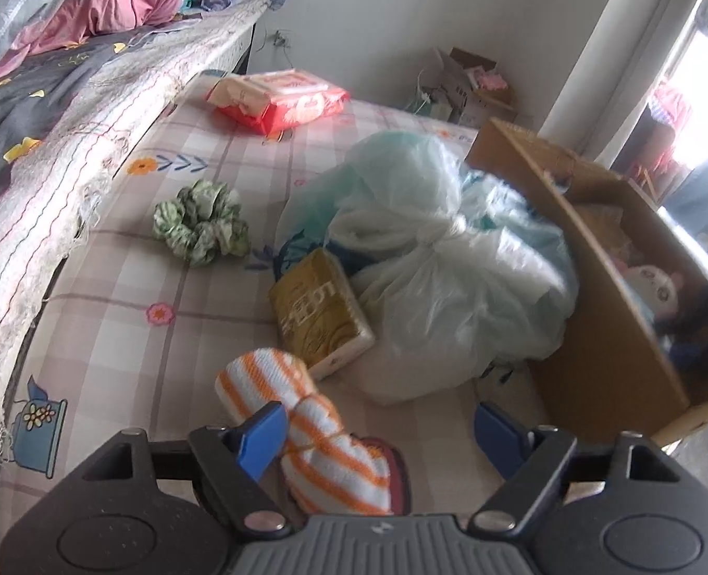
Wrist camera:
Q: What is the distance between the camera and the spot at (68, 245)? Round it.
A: 24 centimetres
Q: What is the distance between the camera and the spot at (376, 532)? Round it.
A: 5 centimetres
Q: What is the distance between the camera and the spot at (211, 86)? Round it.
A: 55 centimetres
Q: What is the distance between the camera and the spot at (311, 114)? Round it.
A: 52 centimetres
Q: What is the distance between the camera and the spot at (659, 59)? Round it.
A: 109 centimetres
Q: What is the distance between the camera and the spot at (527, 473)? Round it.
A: 7 centimetres
